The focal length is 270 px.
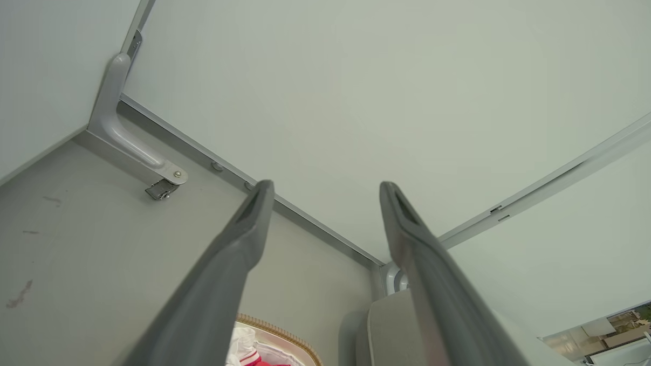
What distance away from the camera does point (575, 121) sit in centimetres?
59.8

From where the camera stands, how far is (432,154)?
663 millimetres

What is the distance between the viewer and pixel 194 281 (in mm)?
64

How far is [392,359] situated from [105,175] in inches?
28.53

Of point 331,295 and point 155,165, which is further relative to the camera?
point 331,295

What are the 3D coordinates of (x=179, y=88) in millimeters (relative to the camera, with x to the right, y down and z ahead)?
(-324, -212, 564)

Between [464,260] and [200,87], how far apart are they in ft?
3.191

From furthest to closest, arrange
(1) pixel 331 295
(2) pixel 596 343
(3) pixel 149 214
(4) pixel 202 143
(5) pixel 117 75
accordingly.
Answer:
(2) pixel 596 343 → (1) pixel 331 295 → (4) pixel 202 143 → (3) pixel 149 214 → (5) pixel 117 75

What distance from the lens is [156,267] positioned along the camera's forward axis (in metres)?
0.503

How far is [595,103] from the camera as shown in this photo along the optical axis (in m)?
0.568

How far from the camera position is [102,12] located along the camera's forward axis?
31.0cm

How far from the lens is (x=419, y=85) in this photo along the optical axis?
0.553 metres

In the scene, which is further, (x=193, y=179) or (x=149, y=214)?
(x=193, y=179)

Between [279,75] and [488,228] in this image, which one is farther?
[488,228]

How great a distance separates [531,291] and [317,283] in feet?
2.888

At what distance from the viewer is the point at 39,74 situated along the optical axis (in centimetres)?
28.3

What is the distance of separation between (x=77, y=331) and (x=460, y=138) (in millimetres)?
821

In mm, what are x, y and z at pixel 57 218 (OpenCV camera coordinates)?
(-470, 63, 431)

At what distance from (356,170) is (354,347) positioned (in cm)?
49.2

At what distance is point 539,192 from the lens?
74.6 centimetres

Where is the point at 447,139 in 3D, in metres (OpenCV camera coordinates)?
(0.298, -0.105, 0.636)

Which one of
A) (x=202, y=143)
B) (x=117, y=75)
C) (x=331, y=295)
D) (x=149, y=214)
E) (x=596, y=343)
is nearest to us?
(x=117, y=75)

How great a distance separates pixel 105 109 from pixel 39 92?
161 mm
